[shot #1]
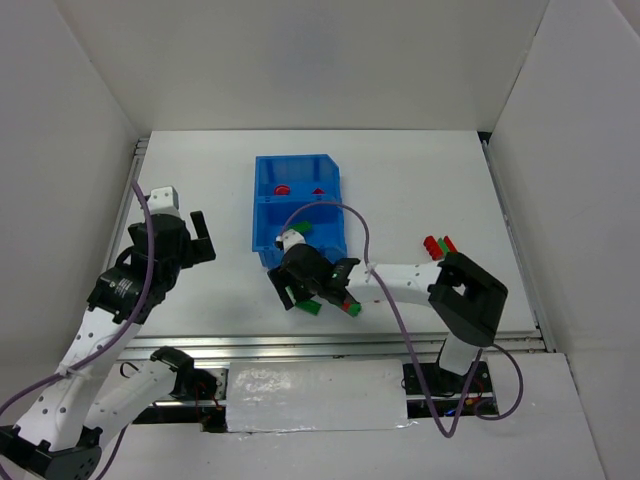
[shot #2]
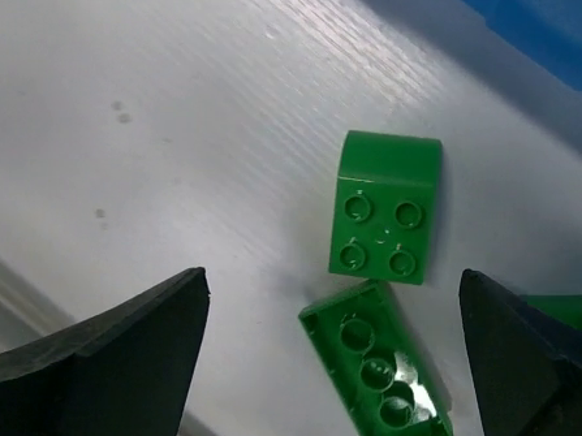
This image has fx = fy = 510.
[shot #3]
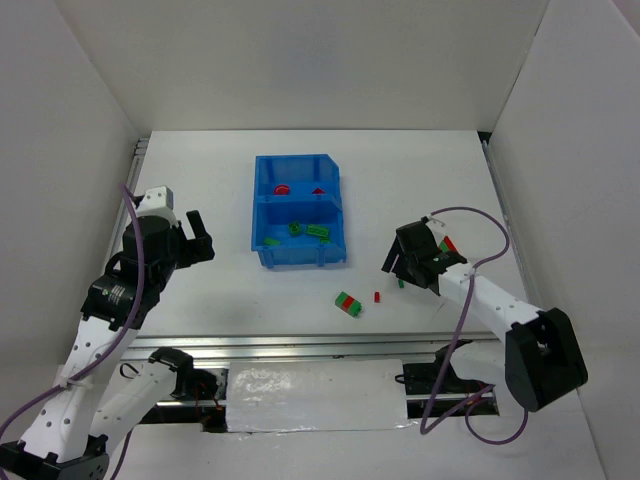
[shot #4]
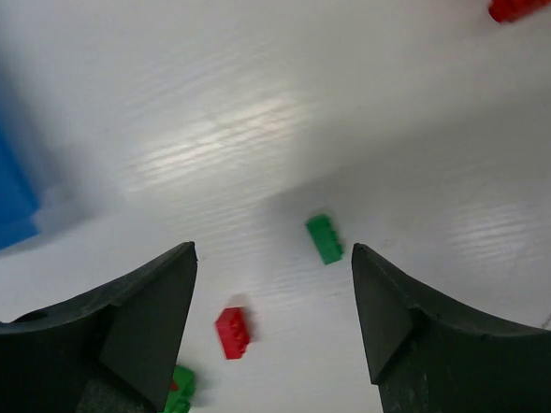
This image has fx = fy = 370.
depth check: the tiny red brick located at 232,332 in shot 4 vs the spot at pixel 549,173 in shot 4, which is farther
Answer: The tiny red brick located at 232,332 in shot 4
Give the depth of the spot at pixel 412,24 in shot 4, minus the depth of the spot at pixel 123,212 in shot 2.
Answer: -1.9 inches
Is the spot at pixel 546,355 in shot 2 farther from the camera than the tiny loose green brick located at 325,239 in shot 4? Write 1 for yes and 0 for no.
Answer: 0
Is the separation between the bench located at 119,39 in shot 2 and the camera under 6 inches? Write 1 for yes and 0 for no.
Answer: 0
